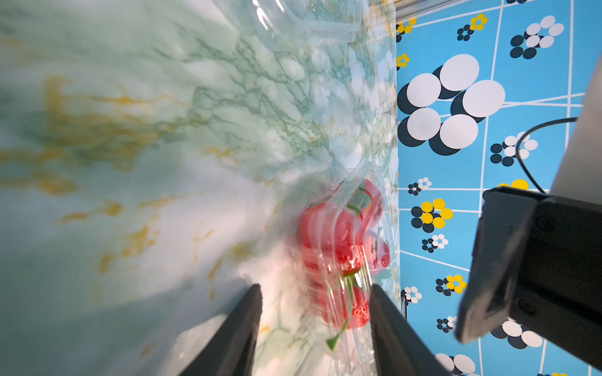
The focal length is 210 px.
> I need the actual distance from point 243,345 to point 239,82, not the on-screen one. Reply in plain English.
roughly 9.6cm
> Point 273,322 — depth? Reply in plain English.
It's roughly 11.2cm from the lens.
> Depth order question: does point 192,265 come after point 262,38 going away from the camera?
nope
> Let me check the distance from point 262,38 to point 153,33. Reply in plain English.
roughly 5.2cm
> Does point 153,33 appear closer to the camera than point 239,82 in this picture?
yep
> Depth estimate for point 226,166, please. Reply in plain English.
I'd estimate 8.4cm.
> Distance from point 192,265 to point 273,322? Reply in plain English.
approx 6.2cm
